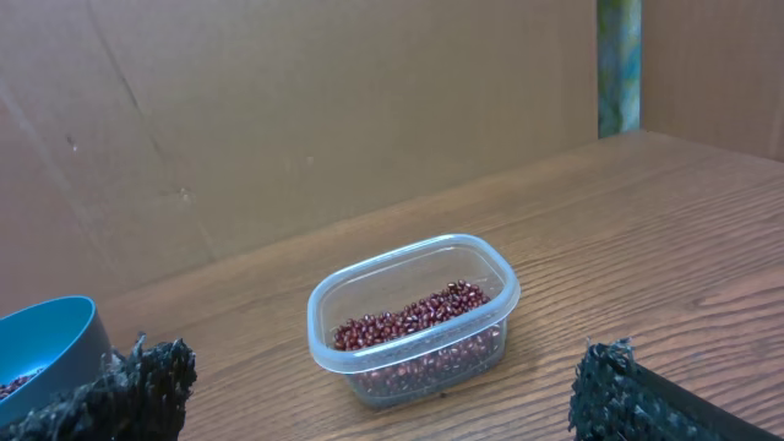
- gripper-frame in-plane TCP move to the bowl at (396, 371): 0.4 centimeters to the right, 14.3 centimeters down
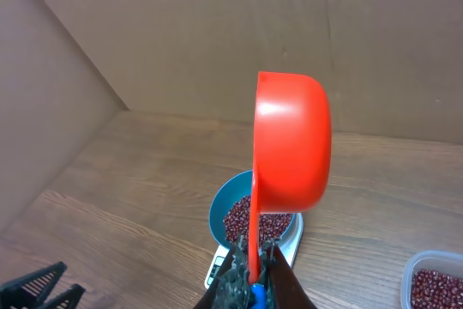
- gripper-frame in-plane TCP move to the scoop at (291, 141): 1.0 centimeters to the right, 3.8 centimeters up
